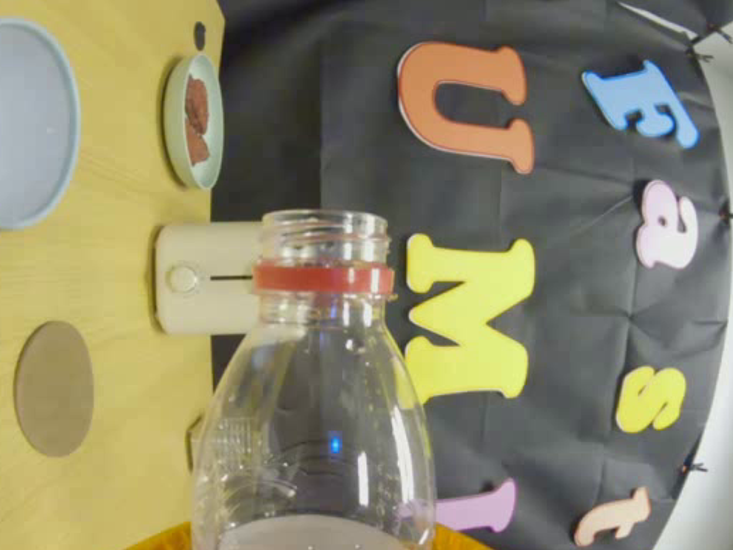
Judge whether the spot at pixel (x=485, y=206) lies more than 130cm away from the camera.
no

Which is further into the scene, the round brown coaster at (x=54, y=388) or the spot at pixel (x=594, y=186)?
spot at pixel (x=594, y=186)

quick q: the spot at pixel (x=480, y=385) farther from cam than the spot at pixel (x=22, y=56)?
yes

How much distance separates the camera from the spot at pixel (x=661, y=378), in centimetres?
103.2

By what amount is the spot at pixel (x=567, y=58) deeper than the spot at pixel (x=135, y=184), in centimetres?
53.0

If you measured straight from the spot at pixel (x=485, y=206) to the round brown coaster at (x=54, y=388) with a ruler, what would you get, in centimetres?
80.9

